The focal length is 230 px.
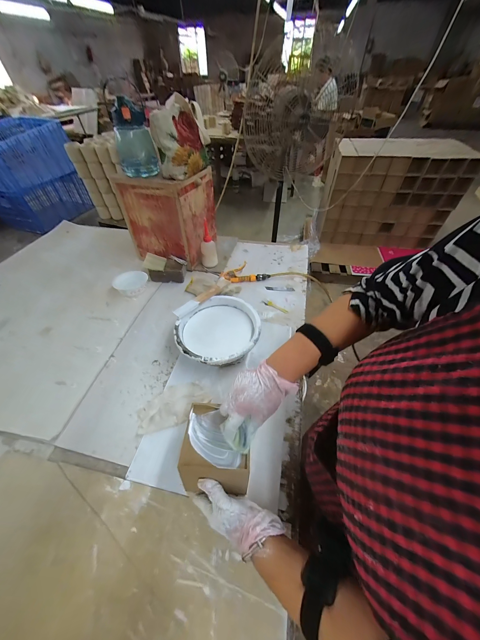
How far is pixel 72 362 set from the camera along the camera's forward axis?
615mm

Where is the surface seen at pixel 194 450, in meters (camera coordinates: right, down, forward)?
(-0.075, 0.213, 0.377)

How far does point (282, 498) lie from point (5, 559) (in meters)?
0.472

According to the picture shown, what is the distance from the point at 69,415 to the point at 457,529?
2.152ft

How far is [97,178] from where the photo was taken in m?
2.257

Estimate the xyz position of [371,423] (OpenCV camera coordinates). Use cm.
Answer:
(12.6, 10.0, 22.1)

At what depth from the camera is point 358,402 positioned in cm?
25.0

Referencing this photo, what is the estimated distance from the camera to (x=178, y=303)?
0.804 metres

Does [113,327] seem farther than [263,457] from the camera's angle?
Yes

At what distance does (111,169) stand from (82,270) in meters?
1.841

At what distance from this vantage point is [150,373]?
0.611 m

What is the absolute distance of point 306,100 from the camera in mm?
1018

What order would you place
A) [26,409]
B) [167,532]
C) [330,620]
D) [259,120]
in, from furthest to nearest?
1. [259,120]
2. [26,409]
3. [167,532]
4. [330,620]

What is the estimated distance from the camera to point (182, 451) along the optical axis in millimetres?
374

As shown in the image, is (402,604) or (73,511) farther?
(73,511)

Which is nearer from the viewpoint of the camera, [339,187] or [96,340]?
[96,340]

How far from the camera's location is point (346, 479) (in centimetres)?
23.9

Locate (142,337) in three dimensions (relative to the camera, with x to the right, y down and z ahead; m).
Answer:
(-0.292, 0.052, 0.689)

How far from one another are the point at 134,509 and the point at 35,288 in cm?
84.0

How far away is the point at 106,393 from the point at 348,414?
55.1 centimetres

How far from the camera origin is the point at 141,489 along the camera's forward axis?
0.438 m

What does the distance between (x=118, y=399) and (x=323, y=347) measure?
0.494m

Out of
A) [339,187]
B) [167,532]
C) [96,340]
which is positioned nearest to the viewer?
[167,532]
